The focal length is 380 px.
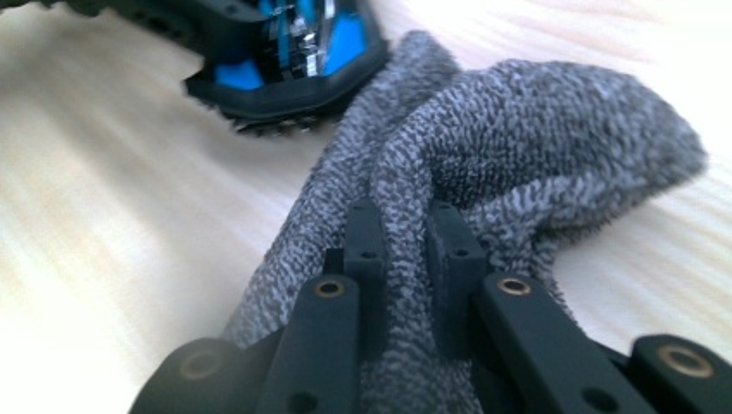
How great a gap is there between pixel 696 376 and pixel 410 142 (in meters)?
0.06

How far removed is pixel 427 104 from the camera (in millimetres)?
87

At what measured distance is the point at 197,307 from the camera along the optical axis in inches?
4.92

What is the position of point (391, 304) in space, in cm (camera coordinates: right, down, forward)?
(0.5, 1.9, 7.4)

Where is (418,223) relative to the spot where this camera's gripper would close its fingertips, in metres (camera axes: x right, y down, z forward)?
(0.003, -0.003, -0.032)

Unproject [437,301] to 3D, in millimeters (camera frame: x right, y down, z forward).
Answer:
(14, 18, 73)

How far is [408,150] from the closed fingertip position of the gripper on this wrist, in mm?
34

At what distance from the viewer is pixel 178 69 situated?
0.555 feet

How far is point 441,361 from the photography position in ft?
0.24

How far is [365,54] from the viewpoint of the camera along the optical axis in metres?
0.12

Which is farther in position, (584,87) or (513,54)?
(513,54)

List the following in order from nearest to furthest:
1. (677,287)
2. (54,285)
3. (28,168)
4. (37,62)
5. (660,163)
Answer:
(660,163)
(677,287)
(54,285)
(28,168)
(37,62)

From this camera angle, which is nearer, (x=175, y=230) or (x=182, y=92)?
(x=175, y=230)

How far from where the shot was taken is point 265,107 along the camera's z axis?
0.12 metres

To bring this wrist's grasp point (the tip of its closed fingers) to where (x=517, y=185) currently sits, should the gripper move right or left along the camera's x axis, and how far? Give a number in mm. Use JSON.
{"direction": "right", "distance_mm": 26}

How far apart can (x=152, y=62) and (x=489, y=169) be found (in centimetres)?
16.5

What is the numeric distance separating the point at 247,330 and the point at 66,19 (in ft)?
0.69

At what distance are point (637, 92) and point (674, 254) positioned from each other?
6.5cm

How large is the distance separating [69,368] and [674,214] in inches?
8.01

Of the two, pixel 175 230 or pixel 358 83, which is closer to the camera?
pixel 358 83

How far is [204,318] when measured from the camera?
123 mm

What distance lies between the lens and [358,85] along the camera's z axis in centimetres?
11.6

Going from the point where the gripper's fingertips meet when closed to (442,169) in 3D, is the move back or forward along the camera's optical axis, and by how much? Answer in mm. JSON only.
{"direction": "back", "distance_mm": 26}

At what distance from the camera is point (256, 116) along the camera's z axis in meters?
0.12

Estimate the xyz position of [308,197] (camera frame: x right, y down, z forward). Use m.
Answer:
(-0.014, -0.002, 0.093)

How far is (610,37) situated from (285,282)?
0.16 m

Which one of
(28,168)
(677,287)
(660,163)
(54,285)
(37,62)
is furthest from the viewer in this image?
(37,62)
